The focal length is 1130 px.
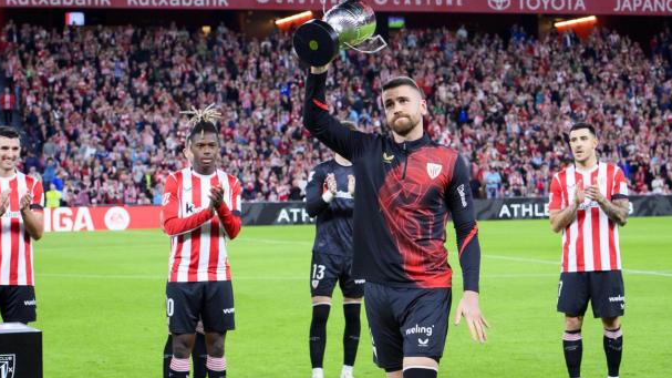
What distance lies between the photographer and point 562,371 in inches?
437

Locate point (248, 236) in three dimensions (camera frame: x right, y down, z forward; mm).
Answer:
(-2399, 1306, 31136)

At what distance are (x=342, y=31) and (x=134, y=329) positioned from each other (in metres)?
8.89

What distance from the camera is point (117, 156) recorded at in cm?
3720

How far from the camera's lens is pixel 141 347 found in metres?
12.9

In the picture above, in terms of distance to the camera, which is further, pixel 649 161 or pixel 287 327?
pixel 649 161

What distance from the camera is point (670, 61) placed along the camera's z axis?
2023 inches

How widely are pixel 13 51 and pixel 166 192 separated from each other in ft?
115

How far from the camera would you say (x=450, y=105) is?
4501 cm

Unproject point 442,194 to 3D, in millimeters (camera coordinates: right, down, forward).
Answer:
(633, 33, 6756)

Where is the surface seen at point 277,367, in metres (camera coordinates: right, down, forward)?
(-0.60, 1.81, 11.54)

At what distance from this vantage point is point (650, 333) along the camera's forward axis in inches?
536

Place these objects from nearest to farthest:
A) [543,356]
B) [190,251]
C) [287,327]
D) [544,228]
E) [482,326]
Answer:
[482,326]
[190,251]
[543,356]
[287,327]
[544,228]

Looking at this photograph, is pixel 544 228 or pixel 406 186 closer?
pixel 406 186

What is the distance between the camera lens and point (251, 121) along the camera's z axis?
41.2 meters

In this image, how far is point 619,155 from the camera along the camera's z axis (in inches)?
1703

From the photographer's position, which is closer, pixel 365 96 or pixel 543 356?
pixel 543 356

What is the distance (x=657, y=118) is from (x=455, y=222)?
41.1 metres

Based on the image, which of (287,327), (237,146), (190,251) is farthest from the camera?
(237,146)

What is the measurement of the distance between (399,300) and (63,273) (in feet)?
52.6

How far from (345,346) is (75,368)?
2.93 metres

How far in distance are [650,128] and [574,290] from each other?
37.4 m

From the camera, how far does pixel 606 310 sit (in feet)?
31.9
